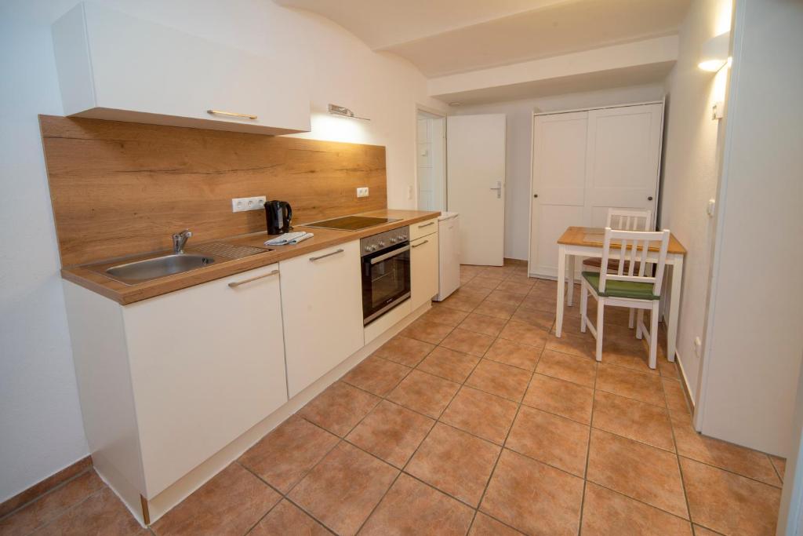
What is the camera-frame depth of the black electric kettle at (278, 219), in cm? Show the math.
Edges: (277, 200), (277, 235)
Real size parallel to the image plane ≈ 20.9 cm
Apparent size = 235 - 200 = 35 px
Focal length ≈ 390 px
Distance = focal length · real size / apparent size = 390 · 20.9 / 35 = 232.9 cm
